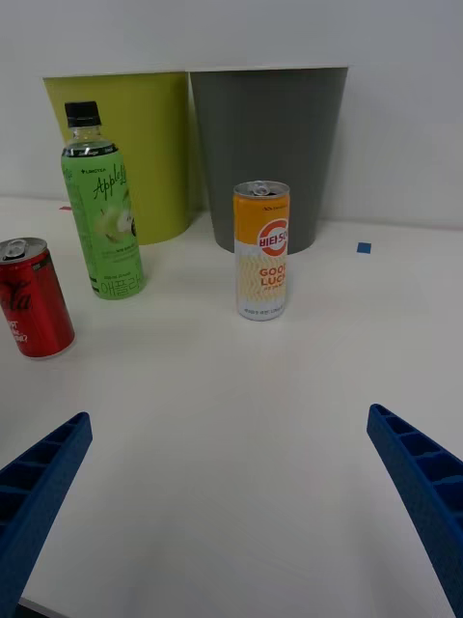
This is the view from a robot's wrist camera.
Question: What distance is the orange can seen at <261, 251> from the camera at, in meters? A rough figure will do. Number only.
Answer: 0.36

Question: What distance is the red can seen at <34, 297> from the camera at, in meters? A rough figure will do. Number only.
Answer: 0.33

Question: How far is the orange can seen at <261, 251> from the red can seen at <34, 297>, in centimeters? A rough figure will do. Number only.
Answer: 21

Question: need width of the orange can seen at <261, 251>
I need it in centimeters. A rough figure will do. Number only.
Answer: 5

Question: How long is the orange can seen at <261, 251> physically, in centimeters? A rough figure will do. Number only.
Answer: 14

